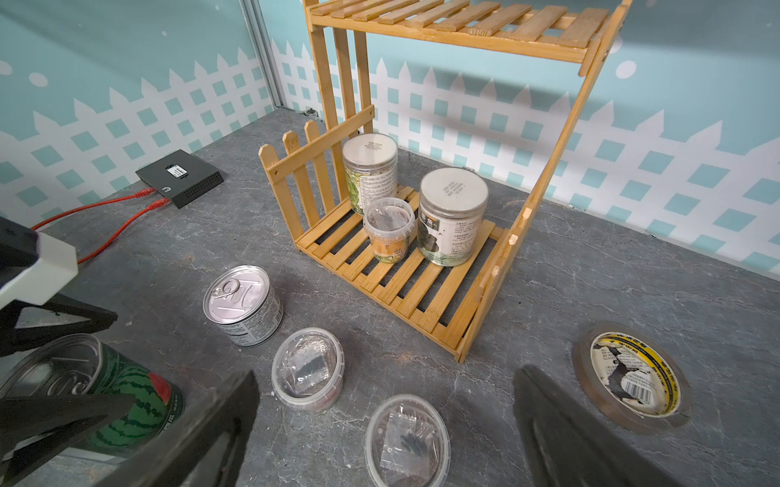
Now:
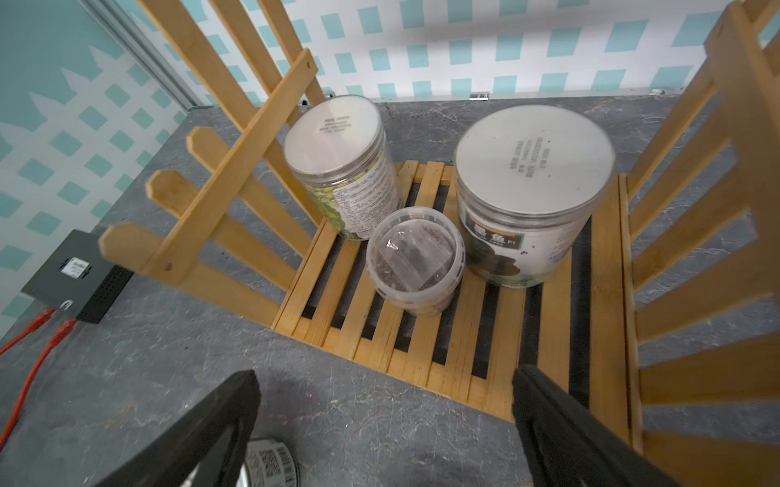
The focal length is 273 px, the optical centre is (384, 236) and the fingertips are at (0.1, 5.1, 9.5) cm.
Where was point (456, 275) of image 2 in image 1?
[404, 232]
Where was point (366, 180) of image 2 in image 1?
[378, 178]
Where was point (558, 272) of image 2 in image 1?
[462, 265]
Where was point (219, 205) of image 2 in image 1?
[304, 158]
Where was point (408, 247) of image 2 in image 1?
[387, 215]
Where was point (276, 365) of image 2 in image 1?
[288, 265]
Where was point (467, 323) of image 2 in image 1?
[405, 271]
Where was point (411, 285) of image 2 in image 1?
[381, 228]
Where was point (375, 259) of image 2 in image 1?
[369, 215]
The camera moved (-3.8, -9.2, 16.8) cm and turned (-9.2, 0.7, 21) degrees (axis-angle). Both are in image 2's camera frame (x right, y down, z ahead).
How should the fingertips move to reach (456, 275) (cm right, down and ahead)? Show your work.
In image 1: (404, 232)
Lens distortion: small
Without the rotation = (404, 232) rotated by (9.2, -0.7, -21) degrees = (390, 182)
Disparity in y = 182 − 275 = -93 px
Pixels from centre = 182 − 236 = -54 px
Depth = (focal length × move down − pixels from centre × move ahead) ÷ disparity = (273 × (-9.2) − (-54) × 16.8) ÷ (-93) = (-2511.6 − (-907.2)) ÷ (-93) = -1604.4 ÷ (-93) = 17.3 cm
Right of the camera ≈ 4.5 cm
Down from the camera ≈ 2.3 cm
From the fingertips = (right, down, depth) − fingertips = (4.5, 2.3, 17.3) − (0.1, 5.1, 9.5) = (4.4, -2.8, 7.8) cm
Would closing now pinch that exact spot? no
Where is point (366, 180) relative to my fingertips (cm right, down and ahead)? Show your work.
In image 1: (378, 178)
Lens distortion: small, but non-square pixels can throw off triangulation
Estimated depth ≈ 22.3 cm
Right of the camera ≈ -1.5 cm
Down from the camera ≈ -4.2 cm
From the fingertips = (right, down, depth) − fingertips = (-1.5, -4.2, 22.3) − (0.1, 5.1, 9.5) = (-1.6, -9.3, 12.8) cm
Would closing now pinch that exact spot? no
